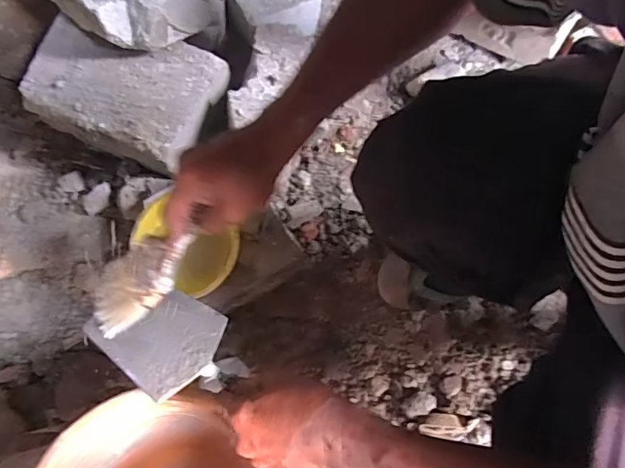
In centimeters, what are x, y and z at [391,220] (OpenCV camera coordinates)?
(5.6, -1.0, 35.1)

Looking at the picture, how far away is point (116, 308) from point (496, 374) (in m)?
0.510

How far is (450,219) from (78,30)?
69.8 cm

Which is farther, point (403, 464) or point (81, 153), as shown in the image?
point (81, 153)

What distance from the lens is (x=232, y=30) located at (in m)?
0.869

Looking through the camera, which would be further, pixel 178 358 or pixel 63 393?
pixel 63 393

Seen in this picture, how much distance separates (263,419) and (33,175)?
2.121 ft

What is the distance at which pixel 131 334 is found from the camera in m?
0.456

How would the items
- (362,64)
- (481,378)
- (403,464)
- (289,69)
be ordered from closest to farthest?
(403,464), (362,64), (481,378), (289,69)

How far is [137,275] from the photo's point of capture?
0.468 meters

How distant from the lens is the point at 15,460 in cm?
63.5

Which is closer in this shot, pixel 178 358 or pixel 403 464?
pixel 403 464

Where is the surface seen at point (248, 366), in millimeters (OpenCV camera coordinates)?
(-93, 192, 709)

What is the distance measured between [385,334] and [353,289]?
79 mm

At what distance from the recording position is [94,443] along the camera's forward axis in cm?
51.5

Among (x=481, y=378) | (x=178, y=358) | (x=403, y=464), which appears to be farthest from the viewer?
(x=481, y=378)

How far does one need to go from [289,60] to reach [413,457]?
2.027 ft

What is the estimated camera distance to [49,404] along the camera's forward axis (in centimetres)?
69.7

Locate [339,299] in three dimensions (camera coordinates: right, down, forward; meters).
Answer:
(0.041, 0.097, 0.729)

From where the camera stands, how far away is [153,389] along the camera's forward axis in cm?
42.0

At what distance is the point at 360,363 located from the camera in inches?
28.09

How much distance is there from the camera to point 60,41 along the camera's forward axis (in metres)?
0.765

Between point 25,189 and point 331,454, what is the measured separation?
691 millimetres
